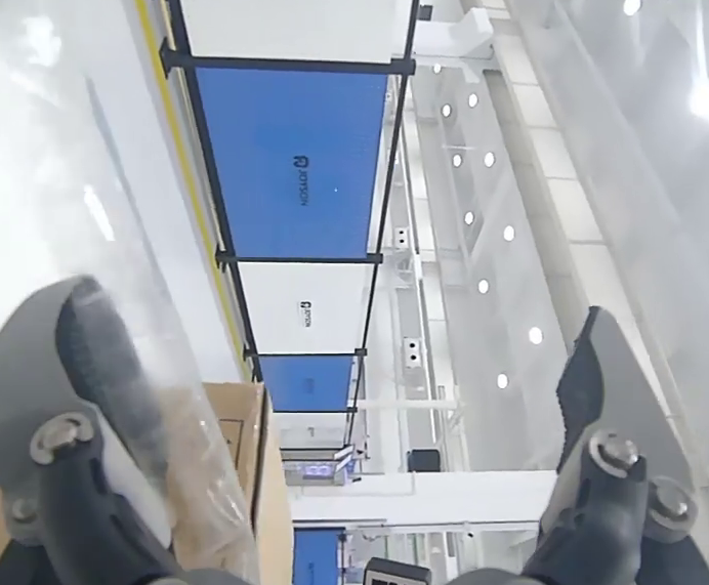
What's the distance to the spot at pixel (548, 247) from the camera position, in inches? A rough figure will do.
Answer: Close to 261 in.
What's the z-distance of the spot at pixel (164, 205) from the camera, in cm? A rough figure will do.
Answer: Somewhere near 230 cm.
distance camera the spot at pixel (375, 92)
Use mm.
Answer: Approximately 2462 mm.
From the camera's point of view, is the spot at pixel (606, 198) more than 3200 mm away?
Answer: Yes
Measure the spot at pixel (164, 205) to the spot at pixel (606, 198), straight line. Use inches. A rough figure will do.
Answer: Estimated: 222 in.
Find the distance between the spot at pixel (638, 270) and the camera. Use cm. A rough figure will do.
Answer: Looks like 576 cm.
